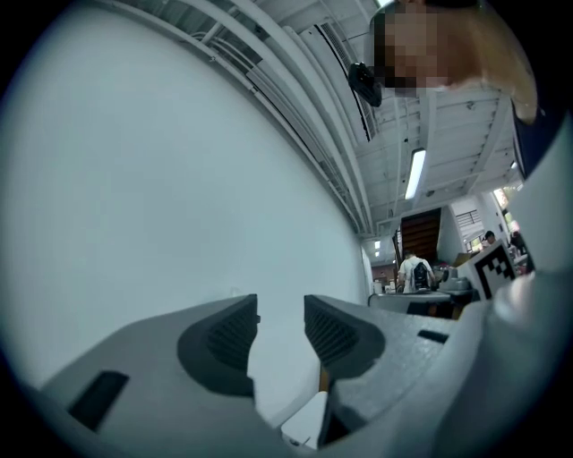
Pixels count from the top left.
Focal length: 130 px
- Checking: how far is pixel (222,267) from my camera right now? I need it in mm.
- I'd say 435 mm.
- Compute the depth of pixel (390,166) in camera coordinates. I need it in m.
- Depth: 1.760 m.
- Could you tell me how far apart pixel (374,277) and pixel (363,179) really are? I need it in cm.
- Roughly 645.2 cm in a straight line.
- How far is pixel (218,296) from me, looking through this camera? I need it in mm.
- Close to 391 mm.
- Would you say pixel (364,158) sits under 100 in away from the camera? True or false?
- true
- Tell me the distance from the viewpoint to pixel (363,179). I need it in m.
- It's roughly 2.083 m from the lens.
